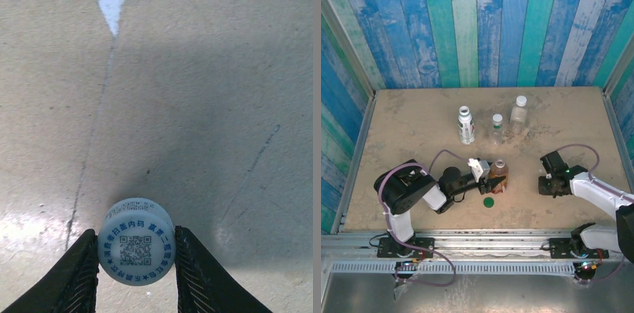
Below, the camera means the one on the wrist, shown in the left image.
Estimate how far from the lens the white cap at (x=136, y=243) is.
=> About 8.9 centimeters
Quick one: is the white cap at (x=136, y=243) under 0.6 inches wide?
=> No
